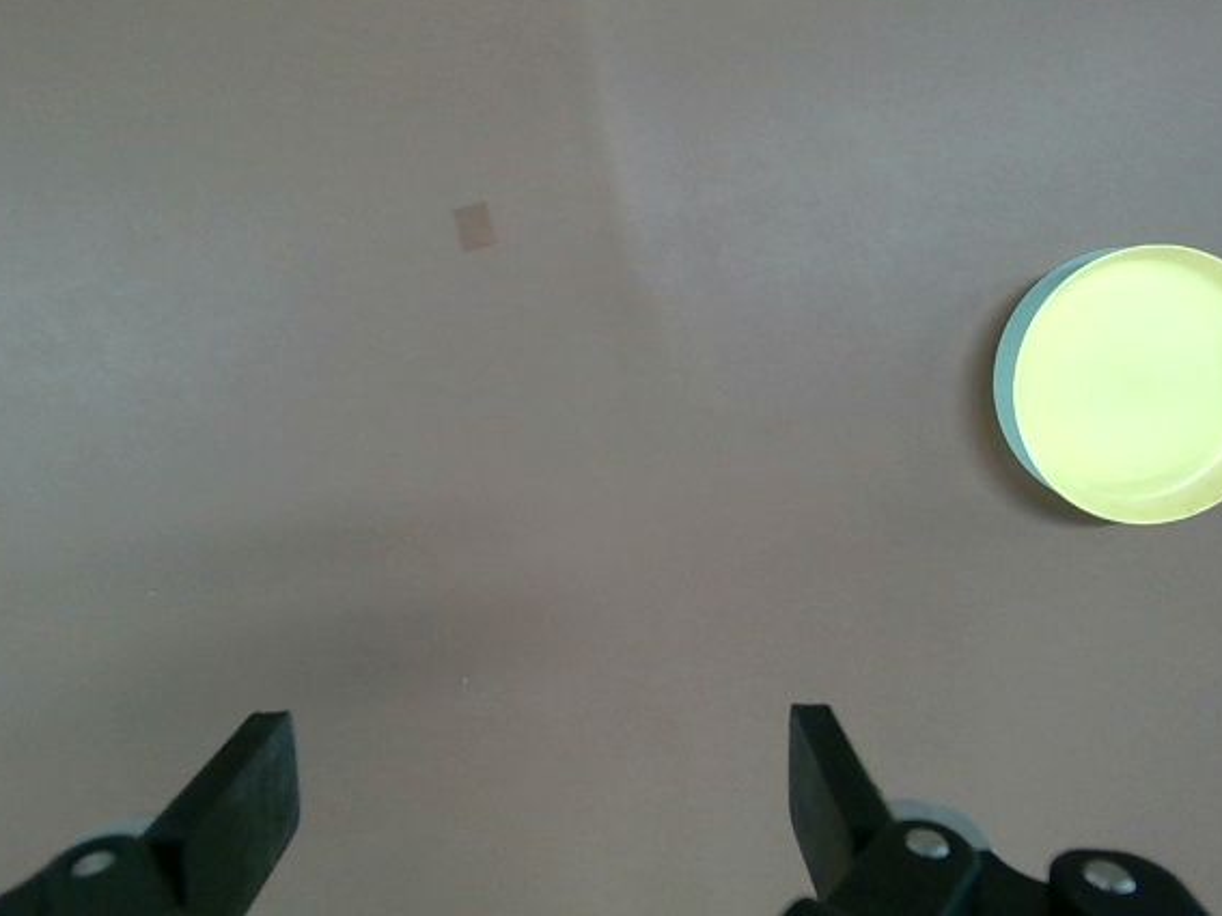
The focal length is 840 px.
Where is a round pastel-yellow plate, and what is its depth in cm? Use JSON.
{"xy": [1141, 354], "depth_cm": 57.0}
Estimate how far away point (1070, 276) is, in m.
0.54
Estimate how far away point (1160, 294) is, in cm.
56.5
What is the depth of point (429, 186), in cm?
56.2
